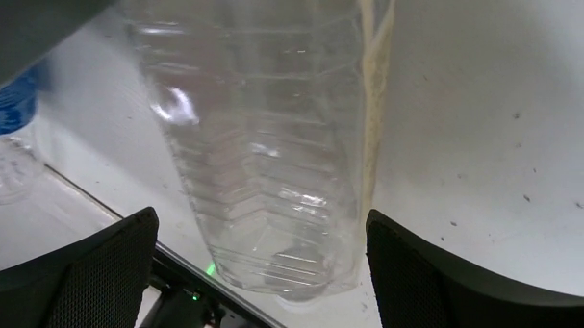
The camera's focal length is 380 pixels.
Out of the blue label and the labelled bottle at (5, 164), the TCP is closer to the blue label.
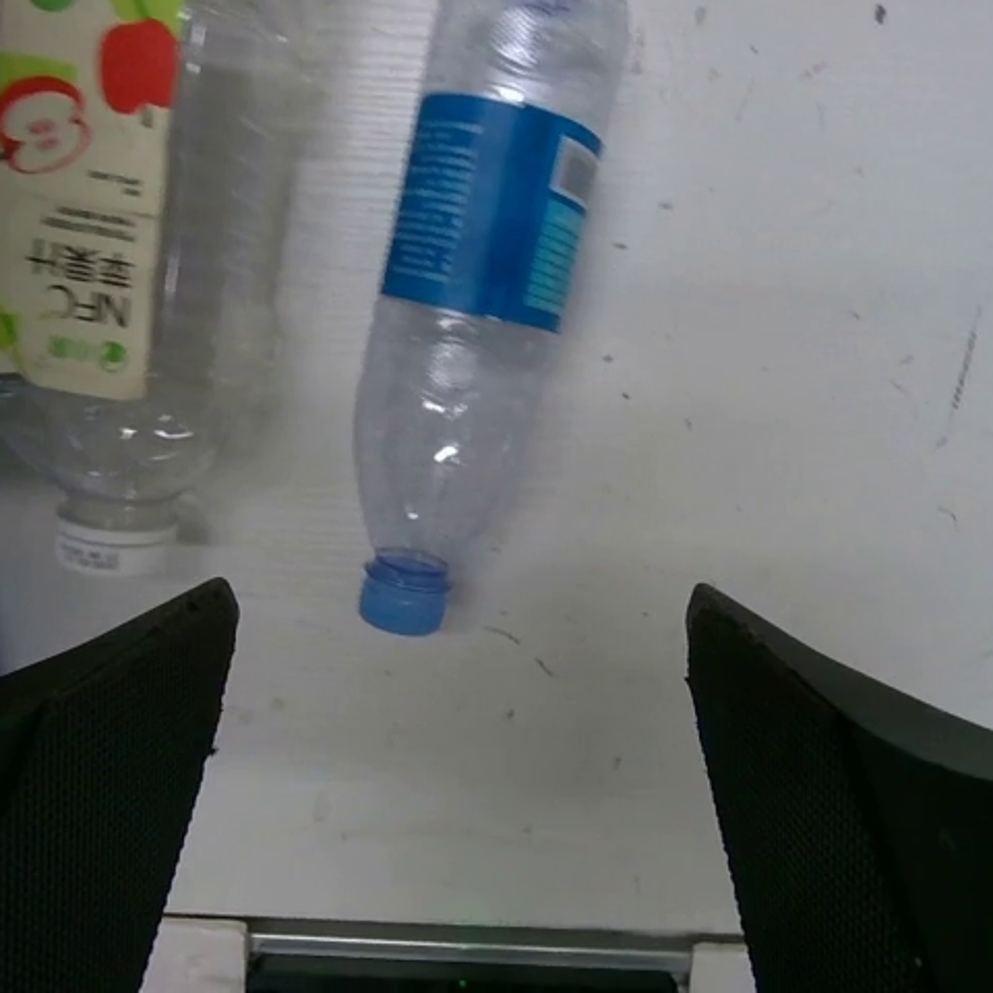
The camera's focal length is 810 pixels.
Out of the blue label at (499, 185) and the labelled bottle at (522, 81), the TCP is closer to the blue label.
